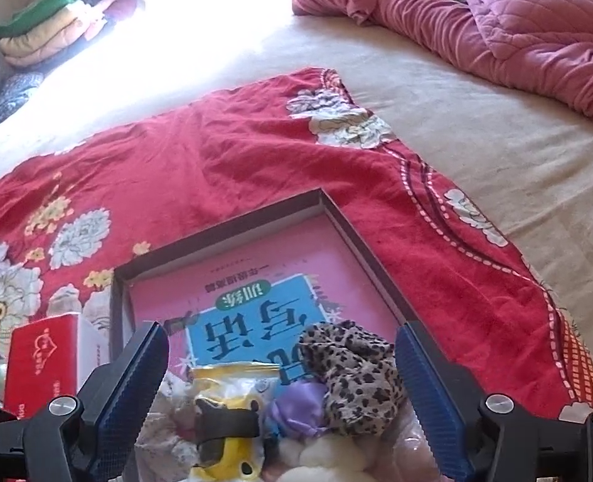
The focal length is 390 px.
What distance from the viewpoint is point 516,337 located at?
0.817ft

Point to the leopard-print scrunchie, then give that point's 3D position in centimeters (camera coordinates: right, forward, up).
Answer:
[352,379], at (3.1, 20.4, -7.7)

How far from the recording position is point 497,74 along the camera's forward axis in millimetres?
524

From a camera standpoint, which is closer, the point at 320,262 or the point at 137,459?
the point at 137,459

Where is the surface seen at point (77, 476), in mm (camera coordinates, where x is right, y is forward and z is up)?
(-44, 59, -49)

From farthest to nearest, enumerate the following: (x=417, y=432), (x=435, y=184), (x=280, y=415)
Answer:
(x=435, y=184) → (x=280, y=415) → (x=417, y=432)

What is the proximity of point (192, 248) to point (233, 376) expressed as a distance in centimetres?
16.3

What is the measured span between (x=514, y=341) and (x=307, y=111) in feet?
1.459

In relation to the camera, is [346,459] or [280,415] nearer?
[346,459]

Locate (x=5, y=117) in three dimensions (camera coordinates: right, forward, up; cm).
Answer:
(-107.4, 107.9, 44.7)

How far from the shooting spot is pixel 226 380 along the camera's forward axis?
243mm

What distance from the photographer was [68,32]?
1432 mm

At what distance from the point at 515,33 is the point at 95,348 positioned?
27.59 inches

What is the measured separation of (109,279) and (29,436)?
0.362 meters

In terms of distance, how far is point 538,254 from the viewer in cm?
30.2

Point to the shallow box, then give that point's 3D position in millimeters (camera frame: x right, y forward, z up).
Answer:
(292, 251), at (-4, 365, -10)

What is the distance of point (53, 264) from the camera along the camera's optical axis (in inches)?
17.06

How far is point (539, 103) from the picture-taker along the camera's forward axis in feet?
1.560

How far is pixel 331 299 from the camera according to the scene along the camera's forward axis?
0.321 metres
